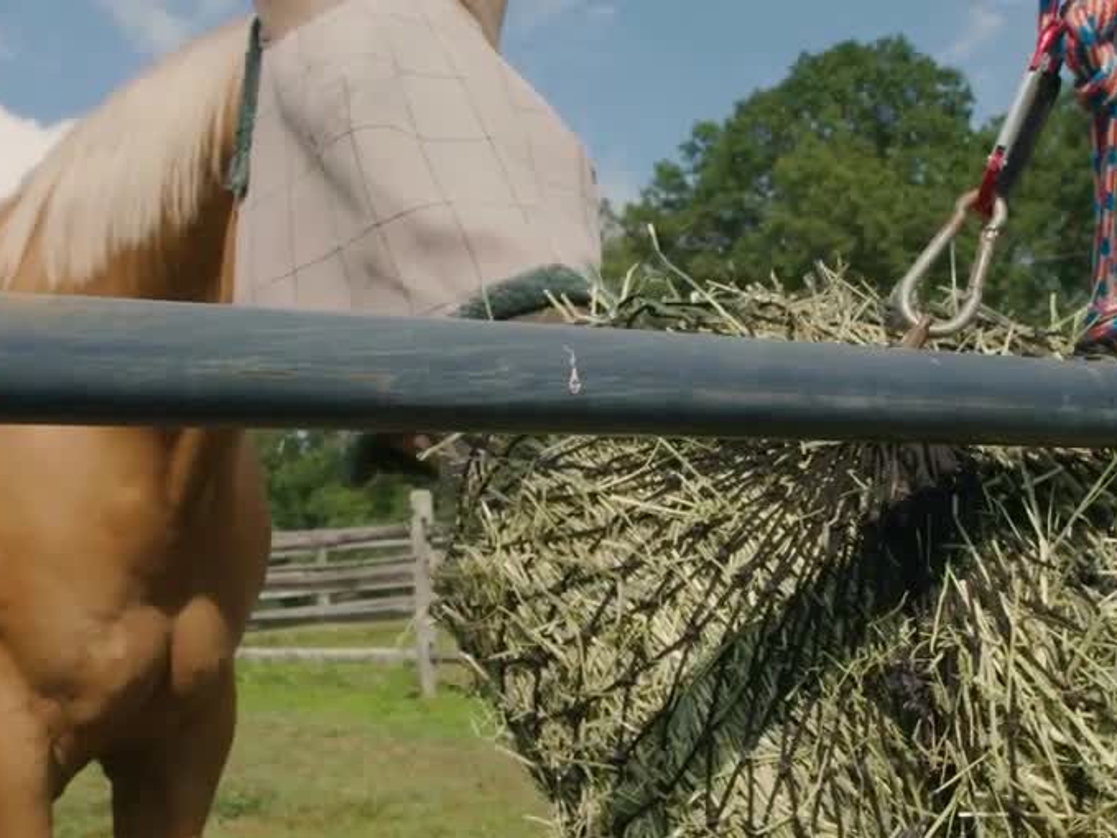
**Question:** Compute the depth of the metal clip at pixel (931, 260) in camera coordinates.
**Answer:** The z-distance from the camera to the metal clip at pixel (931, 260) is 32 inches.

